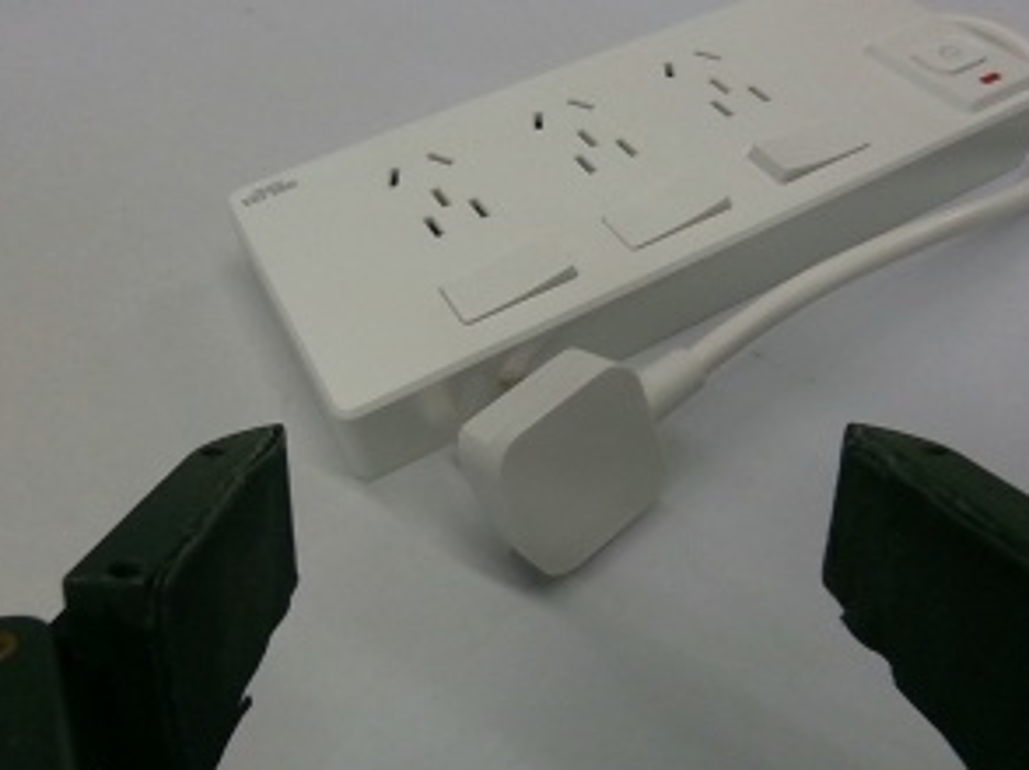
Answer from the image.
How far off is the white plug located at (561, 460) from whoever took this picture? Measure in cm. Estimated at 14 cm.
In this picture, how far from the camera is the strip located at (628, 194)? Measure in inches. Maybe 8 in.
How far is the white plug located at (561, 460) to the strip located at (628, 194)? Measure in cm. About 8 cm apart.
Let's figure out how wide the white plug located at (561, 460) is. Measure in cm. 4 cm or so.
